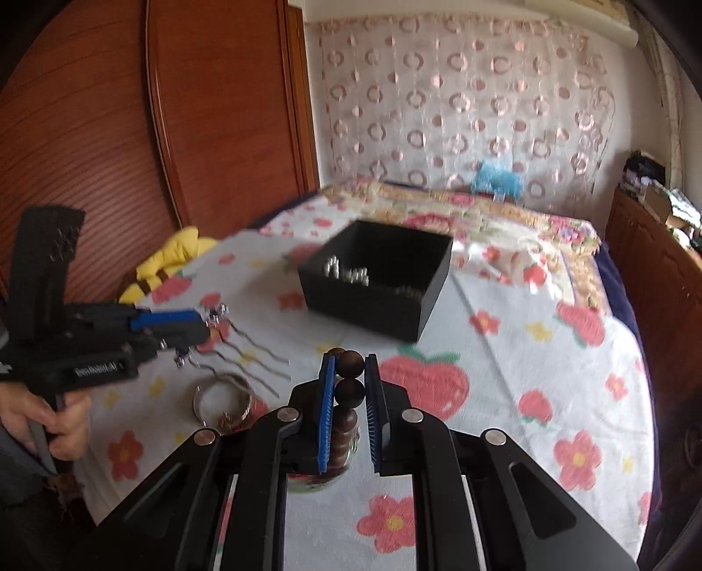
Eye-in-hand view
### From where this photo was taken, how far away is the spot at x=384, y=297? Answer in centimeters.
Approx. 23cm

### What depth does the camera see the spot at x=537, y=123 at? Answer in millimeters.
Approx. 1229mm

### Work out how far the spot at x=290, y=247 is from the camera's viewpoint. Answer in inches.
Approx. 16in

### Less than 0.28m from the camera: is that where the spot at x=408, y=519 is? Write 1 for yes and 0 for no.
1

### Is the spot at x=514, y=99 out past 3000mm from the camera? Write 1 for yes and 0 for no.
0

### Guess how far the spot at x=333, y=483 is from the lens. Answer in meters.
Approx. 0.15m

